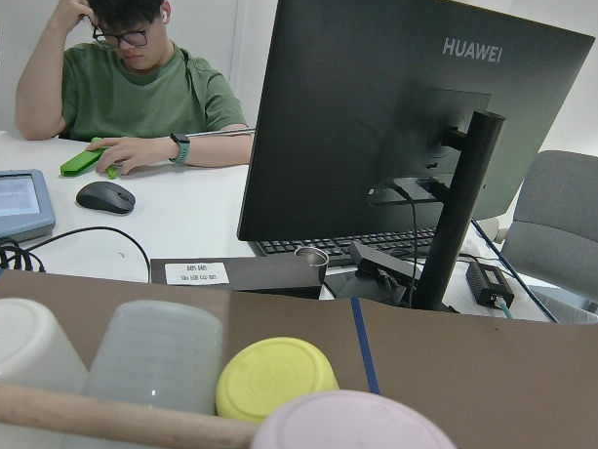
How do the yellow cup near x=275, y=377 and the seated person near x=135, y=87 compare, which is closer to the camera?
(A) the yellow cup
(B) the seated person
(A) the yellow cup
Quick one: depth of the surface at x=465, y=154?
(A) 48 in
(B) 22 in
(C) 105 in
(B) 22 in
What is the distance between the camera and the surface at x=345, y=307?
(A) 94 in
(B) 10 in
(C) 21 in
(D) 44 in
(C) 21 in
